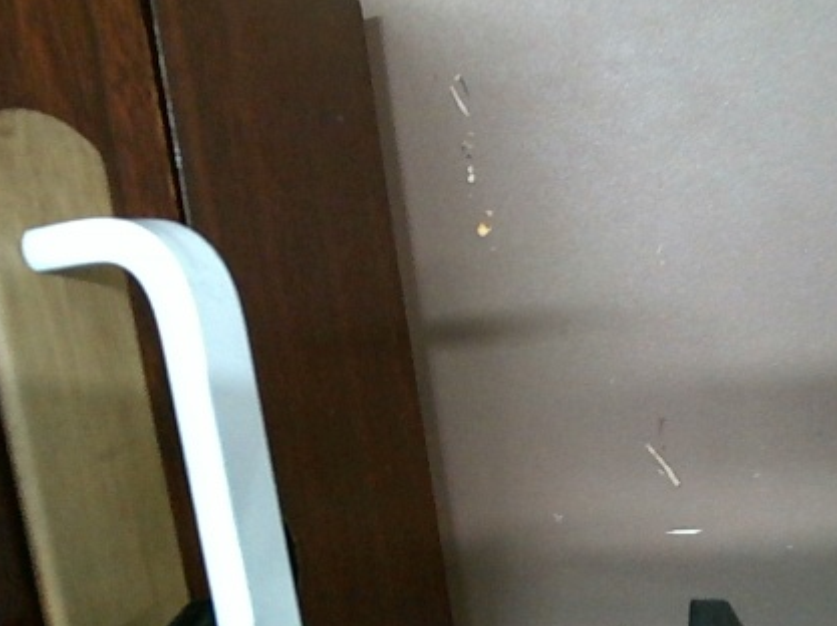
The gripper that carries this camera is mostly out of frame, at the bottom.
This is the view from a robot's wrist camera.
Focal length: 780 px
Side of the white handle at 185,277 with respect to the end effector: left or right?
Left.
Give the vertical distance between the gripper's pointing direction and the white handle at 185,277 in the hand-mounted camera view. Report lengths in centimeters.
7.3 cm up.
The white handle at 185,277 — depth, in centimeters?
12.5 cm.
